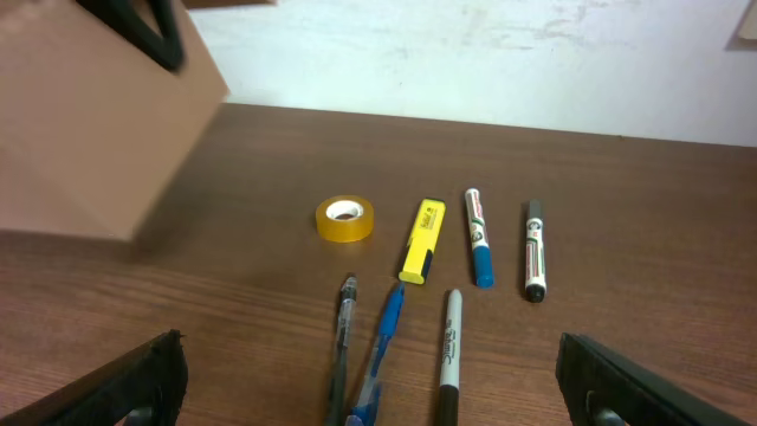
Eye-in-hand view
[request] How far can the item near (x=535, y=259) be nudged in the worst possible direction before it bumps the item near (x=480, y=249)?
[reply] 2.5cm
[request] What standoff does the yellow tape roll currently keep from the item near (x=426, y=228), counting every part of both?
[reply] 3.8cm
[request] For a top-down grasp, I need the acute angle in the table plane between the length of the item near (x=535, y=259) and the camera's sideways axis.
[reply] 73°
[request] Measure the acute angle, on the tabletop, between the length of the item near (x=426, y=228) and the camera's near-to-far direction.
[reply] 17°
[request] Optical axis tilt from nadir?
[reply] 53°
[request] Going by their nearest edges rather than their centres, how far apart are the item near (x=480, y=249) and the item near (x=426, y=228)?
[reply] 2.2cm
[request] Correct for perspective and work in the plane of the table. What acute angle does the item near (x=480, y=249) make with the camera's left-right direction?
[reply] 85°
